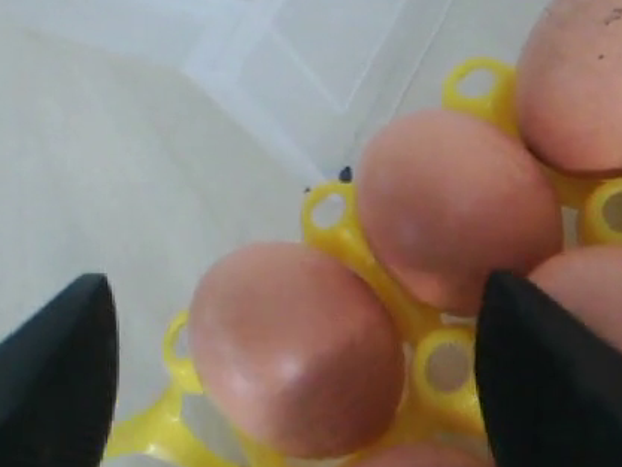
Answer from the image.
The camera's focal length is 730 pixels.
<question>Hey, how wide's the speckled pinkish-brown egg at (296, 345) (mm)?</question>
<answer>49 mm</answer>
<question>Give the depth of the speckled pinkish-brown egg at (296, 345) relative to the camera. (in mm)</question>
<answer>150 mm</answer>
